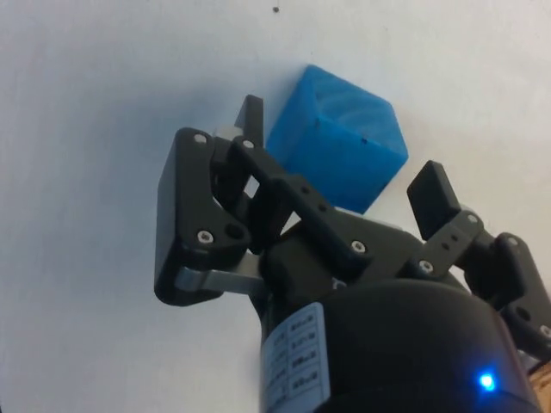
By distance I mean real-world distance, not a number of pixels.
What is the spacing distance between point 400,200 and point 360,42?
0.101m

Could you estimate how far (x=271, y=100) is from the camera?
0.871 feet

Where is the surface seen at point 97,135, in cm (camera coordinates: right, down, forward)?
(-9.6, -4.3, 28.0)

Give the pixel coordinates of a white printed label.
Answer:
(297,360)

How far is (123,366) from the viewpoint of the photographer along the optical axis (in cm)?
41.9

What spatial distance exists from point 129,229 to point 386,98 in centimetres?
17.1

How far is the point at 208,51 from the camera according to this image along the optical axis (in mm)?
249

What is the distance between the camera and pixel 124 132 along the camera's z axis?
279mm

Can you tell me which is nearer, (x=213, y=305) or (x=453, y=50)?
(x=453, y=50)

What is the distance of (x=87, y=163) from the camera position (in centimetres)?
29.2

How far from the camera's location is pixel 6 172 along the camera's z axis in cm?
29.7

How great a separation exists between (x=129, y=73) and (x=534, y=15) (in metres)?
0.190

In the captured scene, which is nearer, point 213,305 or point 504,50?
point 504,50

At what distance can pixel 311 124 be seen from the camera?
0.714 feet

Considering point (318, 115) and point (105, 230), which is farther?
point (105, 230)

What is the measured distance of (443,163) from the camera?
290mm

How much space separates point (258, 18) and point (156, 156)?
0.095 m

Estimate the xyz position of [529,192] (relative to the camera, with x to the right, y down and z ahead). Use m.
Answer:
(0.145, -0.013, 0.303)
